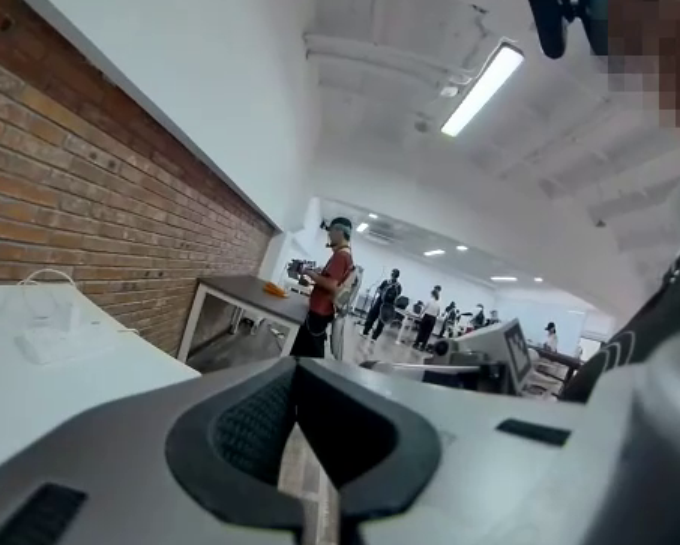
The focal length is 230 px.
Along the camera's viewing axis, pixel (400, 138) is 9.9 feet out.
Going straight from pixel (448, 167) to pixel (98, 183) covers 13.4 feet.
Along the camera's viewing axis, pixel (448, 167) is 10.9 feet out.
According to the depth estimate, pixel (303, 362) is 0.3 feet from the camera.
